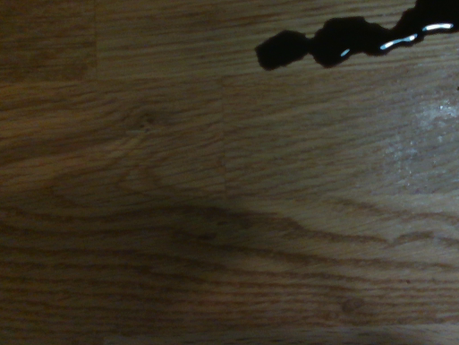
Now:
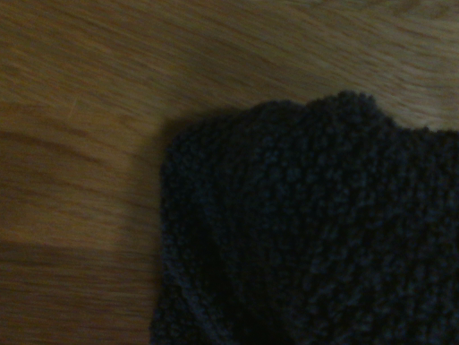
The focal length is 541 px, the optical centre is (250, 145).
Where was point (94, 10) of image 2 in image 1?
out of view
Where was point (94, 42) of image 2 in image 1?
out of view
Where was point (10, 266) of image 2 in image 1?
out of view
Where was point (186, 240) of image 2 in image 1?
out of view
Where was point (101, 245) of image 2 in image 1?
out of view
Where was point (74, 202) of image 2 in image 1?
out of view
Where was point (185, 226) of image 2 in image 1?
out of view
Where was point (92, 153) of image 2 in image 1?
out of view
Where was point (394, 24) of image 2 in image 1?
out of view
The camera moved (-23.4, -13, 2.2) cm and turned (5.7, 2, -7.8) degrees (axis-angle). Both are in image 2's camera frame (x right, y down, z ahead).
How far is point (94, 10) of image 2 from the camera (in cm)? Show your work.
In image 1: out of view, so can't triangulate
Estimated depth: about 21.7 cm
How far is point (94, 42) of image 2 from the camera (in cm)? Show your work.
In image 1: out of view, so can't triangulate
Estimated depth: about 21.5 cm
